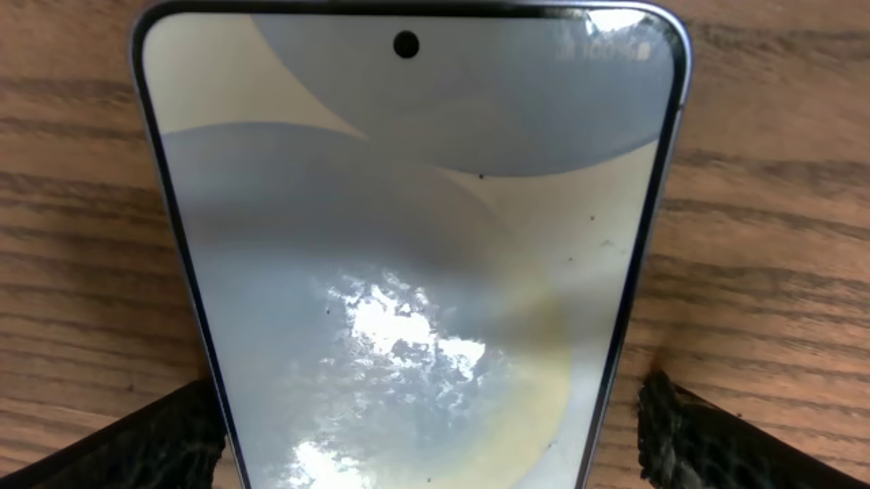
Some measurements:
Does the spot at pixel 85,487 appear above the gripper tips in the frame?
No
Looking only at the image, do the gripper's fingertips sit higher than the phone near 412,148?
No
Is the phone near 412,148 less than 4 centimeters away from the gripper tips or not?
No
